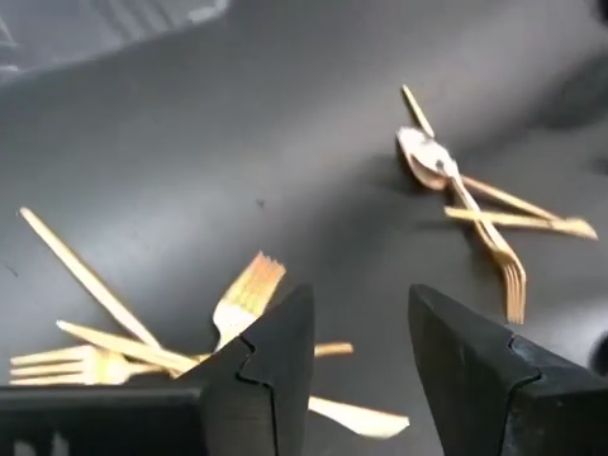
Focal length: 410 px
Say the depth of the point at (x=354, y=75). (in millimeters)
about 336 millimeters

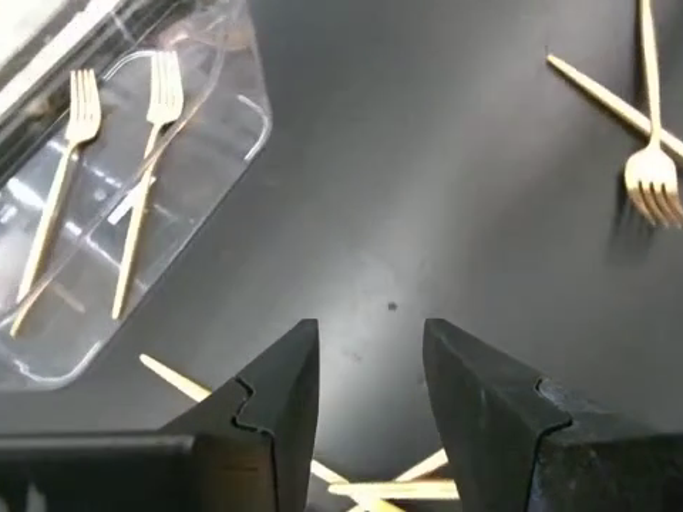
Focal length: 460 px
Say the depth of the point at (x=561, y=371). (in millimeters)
about 244 millimeters

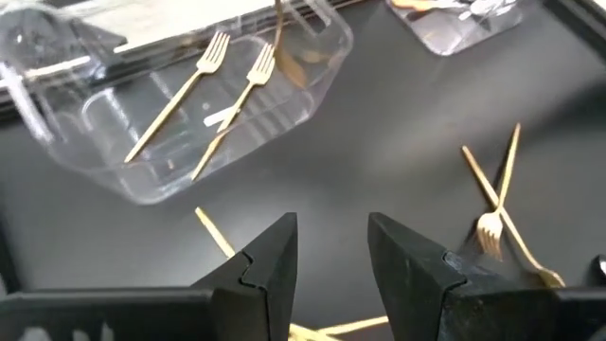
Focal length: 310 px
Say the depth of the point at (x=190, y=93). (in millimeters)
about 349 millimeters

